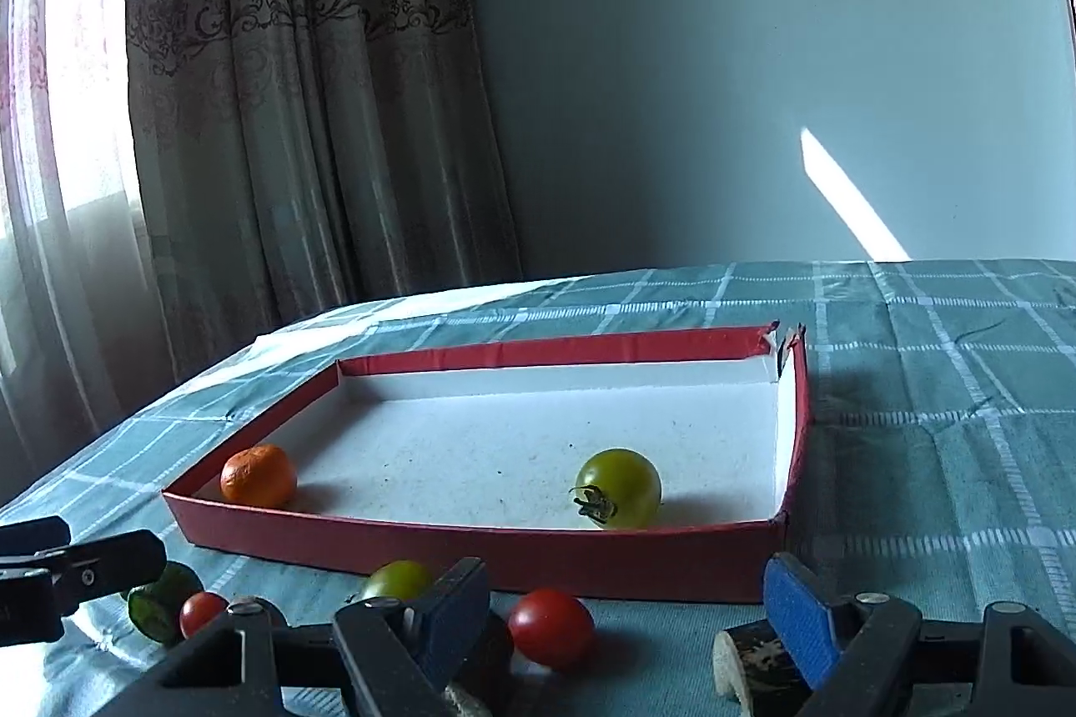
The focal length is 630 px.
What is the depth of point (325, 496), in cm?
30.9
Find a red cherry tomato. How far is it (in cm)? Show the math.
Position in the image: (552, 627)
Edge pixels: (516, 604), (587, 651)
Span in the image = √((587 - 516)² + (651 - 604)²) = 85 px
Physical span ≈ 2.7 cm
Distance = focal length · physical span / span in the image = 630 · 2.7 / 85 = 20.0 cm
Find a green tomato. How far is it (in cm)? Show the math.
Position in the image: (617, 488)
Edge pixels: (573, 488), (661, 488)
Span in the image = 661 - 573 = 88 px
Physical span ≈ 3.4 cm
Distance = focal length · physical span / span in the image = 630 · 3.4 / 88 = 24.3 cm
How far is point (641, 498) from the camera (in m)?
0.237
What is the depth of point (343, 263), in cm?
106.9
